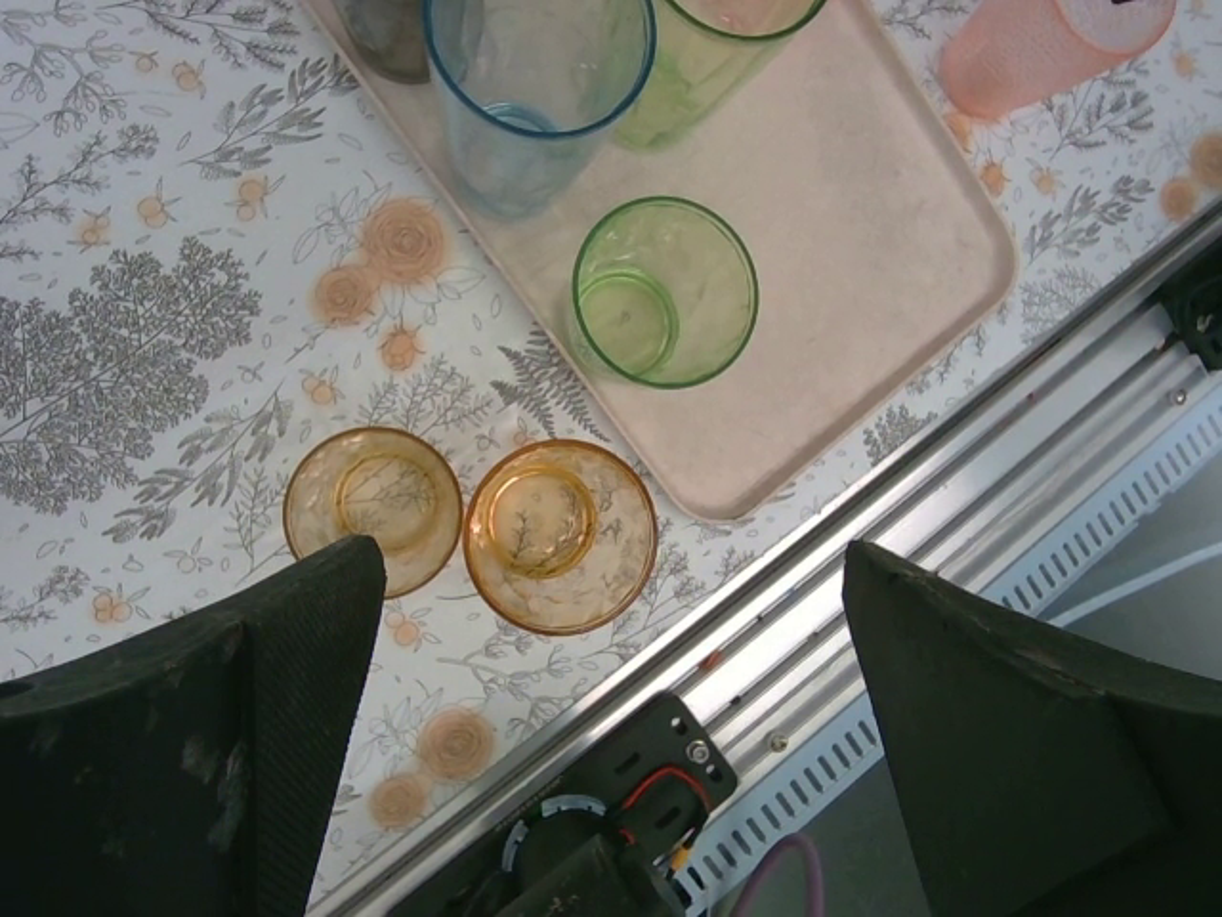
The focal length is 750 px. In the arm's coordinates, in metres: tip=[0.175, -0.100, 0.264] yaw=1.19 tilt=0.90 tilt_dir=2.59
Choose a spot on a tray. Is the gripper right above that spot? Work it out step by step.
Tray: at (881, 243)
Spot straight below the gripper: (518, 502)
Gap right in the image ≈ 0.215 m
Gap up in the image ≈ 0.152 m
Image right, in the arm's axes = (cos(yaw), sin(yaw)) = (cos(1.19), sin(1.19)) = (0.372, 0.928)
Image up, in the arm's axes = (-sin(yaw), cos(yaw)) = (-0.928, 0.372)
Move = gap right × image right + gap up × image up = 0.215 × (0.372, 0.928) + 0.152 × (-0.928, 0.372) = (-0.061, 0.256) m
Target = tip + move = (0.175, -0.100) + (-0.061, 0.256) = (0.114, 0.156) m
Distance to move = √((-0.061)² + 0.256²) = 0.263 m
Lined up (within 0.02 m)? 0.263 ≥ 0.02, so no
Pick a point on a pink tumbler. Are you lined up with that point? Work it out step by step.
Pink tumbler: at (1020, 52)
Spot straight below the gripper: (518, 502)
Gap right in the image ≈ 0.259 m
Gap up in the image ≈ 0.237 m
Image right, in the arm's axes = (cos(yaw), sin(yaw)) = (cos(1.19), sin(1.19)) = (0.372, 0.928)
Image up, in the arm's axes = (-sin(yaw), cos(yaw)) = (-0.928, 0.372)
Move = gap right × image right + gap up × image up = 0.259 × (0.372, 0.928) + 0.237 × (-0.928, 0.372) = (-0.124, 0.329) m
Target = tip + move = (0.175, -0.100) + (-0.124, 0.329) = (0.051, 0.229) m
Distance to move = √((-0.124)² + 0.329²) = 0.352 m
Lined up (within 0.02 m)? 0.352 ≥ 0.02, so no
